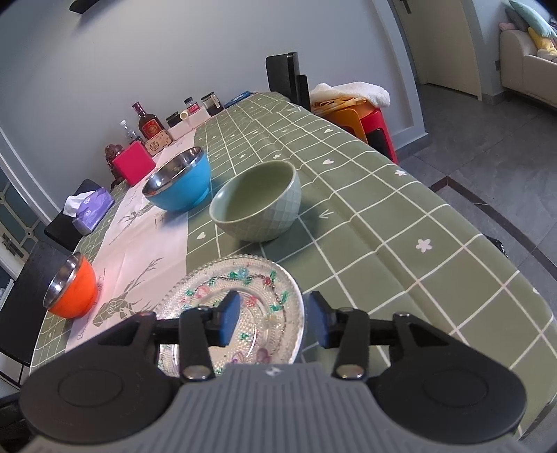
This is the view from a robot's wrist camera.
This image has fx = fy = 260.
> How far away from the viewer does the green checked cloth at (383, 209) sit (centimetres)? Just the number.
23.5
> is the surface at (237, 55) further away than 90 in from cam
no
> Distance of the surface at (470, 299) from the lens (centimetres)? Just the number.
13.8
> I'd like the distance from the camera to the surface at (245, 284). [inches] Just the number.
8.9
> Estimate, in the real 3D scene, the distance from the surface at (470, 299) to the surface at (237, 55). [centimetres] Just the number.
123.8
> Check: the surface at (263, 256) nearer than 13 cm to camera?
no
